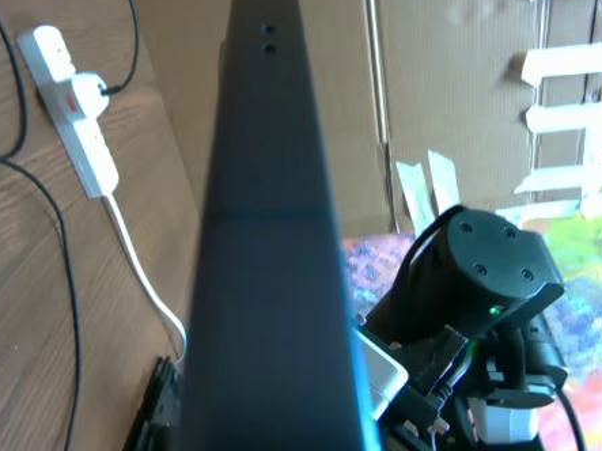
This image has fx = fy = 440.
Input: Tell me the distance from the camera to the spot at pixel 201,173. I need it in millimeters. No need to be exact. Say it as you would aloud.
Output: nine hundred fifty millimetres
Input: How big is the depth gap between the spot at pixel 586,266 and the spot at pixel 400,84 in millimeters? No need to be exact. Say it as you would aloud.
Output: two hundred thirteen millimetres
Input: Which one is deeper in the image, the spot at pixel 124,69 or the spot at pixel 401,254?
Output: the spot at pixel 401,254
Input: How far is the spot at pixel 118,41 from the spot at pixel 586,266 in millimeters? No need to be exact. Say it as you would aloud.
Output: one thousand one hundred twenty-seven millimetres
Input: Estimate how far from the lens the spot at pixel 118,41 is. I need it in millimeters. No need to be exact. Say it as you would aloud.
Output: seven hundred twenty-eight millimetres
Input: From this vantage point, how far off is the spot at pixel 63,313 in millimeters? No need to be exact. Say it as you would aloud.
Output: four hundred seventy-two millimetres
